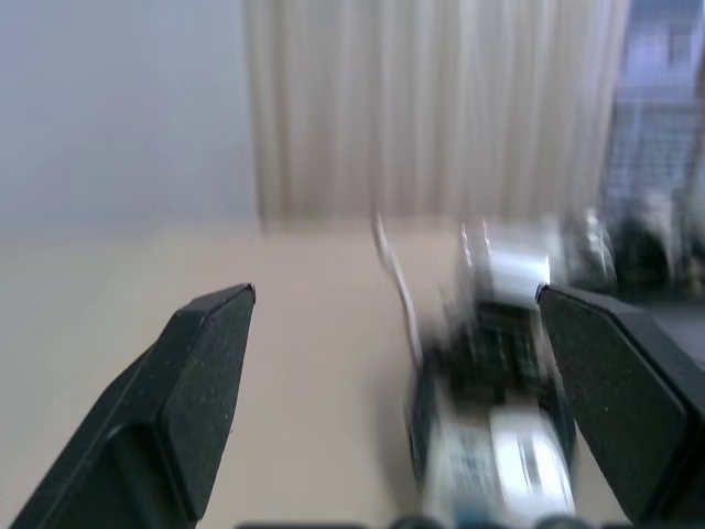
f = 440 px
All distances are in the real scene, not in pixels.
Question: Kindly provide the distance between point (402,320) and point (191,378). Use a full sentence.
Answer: The real-world distance between point (402,320) and point (191,378) is approximately 42cm.

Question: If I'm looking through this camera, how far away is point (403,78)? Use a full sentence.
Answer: From where the picture was taken, point (403,78) is about 119cm away.

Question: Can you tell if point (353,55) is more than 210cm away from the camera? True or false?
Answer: False.

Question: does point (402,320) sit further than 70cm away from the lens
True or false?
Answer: False.

